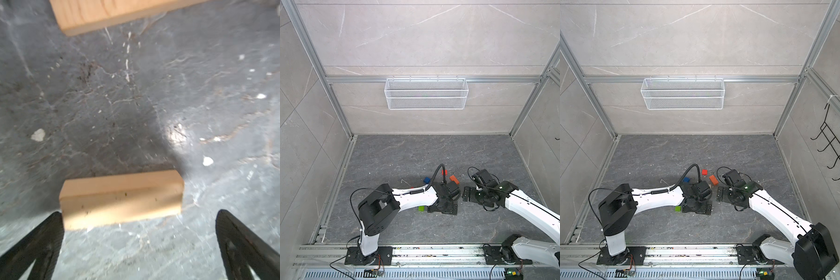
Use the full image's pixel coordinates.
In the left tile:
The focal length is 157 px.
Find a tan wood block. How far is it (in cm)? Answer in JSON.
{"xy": [121, 198], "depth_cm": 9.4}
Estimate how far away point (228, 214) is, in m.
0.085
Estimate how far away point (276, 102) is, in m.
0.113
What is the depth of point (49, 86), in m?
0.080
